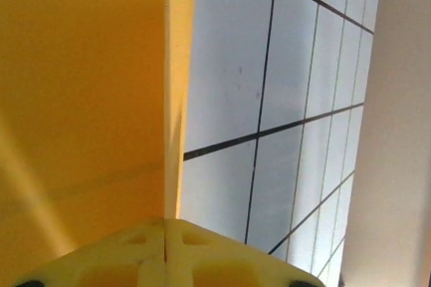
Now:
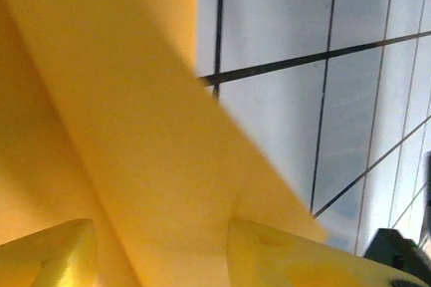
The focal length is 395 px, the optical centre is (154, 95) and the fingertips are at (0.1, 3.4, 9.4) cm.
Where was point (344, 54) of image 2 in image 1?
[271, 133]
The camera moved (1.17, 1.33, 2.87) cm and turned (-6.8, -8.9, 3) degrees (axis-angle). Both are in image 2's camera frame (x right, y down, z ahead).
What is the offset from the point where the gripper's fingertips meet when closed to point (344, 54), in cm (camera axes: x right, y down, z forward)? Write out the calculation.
Same point in image 1: (271, 133)
Lens distortion: small
Without the rotation = (271, 133) rotated by (6.8, 8.9, -3) degrees = (342, 79)
Parallax in y = 79 − 54 = 25 px
Pixels from centre = 79 − 95 = -16 px
Depth = (focal length × move down − pixels from centre × move ahead) / parallax = (395 × 1.33 − (-16) × 2.87) / 25 = (525.35 − (-45.92)) / 25 = 571.27 / 25 = 22.9 cm
Right of the camera = (x − centre x) × depth / focal length = (344 − 154) × 22.9 / 395 = 11.0 cm
Down from the camera = (y − centre y) × depth / focal length = (54 − 95) × 22.9 / 395 = -2.4 cm
Offset = (right, down, depth) − fingertips = (11.0, -2.4, 22.9) − (0.1, 3.4, 9.4) = (10.9, -5.8, 13.5) cm
Between the fingers? no
